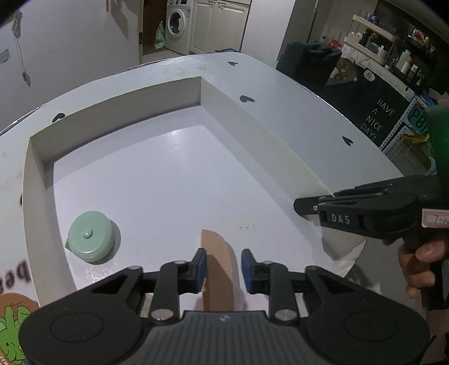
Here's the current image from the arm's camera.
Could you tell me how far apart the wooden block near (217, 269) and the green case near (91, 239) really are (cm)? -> 11.9
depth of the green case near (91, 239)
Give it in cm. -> 16.3
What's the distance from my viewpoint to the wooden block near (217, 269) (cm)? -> 16.8
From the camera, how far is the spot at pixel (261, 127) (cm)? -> 23.1
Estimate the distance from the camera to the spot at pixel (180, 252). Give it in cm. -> 18.6
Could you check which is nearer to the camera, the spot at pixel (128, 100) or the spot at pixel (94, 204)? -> spot at pixel (94, 204)
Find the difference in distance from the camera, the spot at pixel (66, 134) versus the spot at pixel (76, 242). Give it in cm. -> 5.2
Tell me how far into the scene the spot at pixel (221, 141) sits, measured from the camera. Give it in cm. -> 27.3
